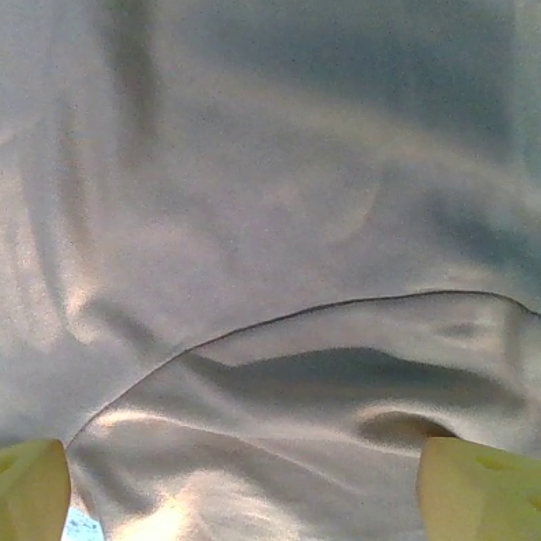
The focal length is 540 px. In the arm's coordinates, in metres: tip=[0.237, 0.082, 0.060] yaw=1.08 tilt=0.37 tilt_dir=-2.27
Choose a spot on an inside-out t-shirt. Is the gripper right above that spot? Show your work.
Inside-out t-shirt: pixel (232, 181)
Where the gripper would land: (312, 331)
Gap right in the image ≈ -0.021 m
Gap up in the image ≈ 0.037 m
Image right, in the arm's axes = (cos(yaw), sin(yaw)) = (cos(1.08), sin(1.08)) = (0.471, 0.882)
Image up, in the arm's axes = (-sin(yaw), cos(yaw)) = (-0.882, 0.471)
Move = gap right × image right + gap up × image up = -0.021 × (0.471, 0.882) + 0.037 × (-0.882, 0.471) = (-0.043, -0.001) m
New position = tip + move = (0.237, 0.082) + (-0.043, -0.001) = (0.194, 0.081) m
Length of the move = √((-0.043)² + (-0.001)²) = 0.043 m
Lined up (within 0.02 m)? 0.043 ≥ 0.02, so no
